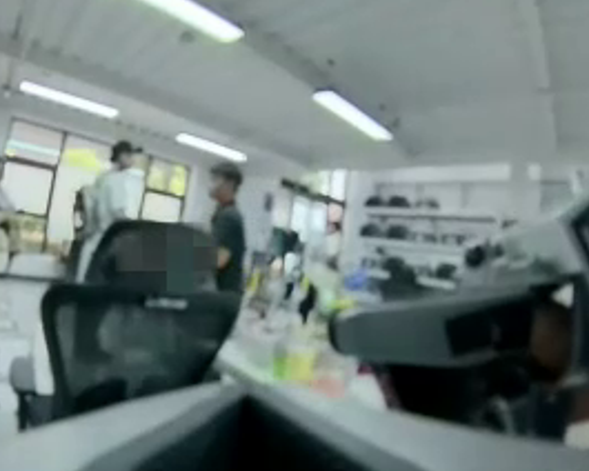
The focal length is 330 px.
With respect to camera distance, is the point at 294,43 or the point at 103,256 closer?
the point at 103,256

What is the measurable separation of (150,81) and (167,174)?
1.667 metres

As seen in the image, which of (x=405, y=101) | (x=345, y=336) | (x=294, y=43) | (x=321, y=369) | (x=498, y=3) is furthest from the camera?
(x=405, y=101)

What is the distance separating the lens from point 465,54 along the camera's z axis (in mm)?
2486

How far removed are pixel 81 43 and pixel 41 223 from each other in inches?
118.42

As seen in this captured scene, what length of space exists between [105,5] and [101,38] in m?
0.591

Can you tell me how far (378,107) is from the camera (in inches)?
147.70

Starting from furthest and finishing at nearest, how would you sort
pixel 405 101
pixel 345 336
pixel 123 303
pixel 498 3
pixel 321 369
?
1. pixel 405 101
2. pixel 498 3
3. pixel 321 369
4. pixel 123 303
5. pixel 345 336

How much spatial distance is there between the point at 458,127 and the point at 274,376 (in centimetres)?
406.3

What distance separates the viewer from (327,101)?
2.950m

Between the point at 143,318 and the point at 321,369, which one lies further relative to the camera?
the point at 321,369

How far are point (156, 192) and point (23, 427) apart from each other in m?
4.426

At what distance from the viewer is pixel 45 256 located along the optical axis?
431.7 centimetres

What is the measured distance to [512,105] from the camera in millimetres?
3143

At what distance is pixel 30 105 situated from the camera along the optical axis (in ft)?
13.164

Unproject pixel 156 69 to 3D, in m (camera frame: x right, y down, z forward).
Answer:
(-1.469, -1.826, 3.208)

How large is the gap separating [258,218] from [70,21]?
11.439ft

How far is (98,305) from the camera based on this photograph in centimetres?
63.7

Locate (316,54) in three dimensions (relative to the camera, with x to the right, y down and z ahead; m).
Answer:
(0.236, -1.632, 2.812)

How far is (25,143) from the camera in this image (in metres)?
4.049

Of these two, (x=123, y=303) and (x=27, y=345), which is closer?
(x=123, y=303)

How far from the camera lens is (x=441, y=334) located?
0.513ft

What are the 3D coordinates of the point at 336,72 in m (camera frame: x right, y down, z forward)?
(0.445, -1.594, 3.099)
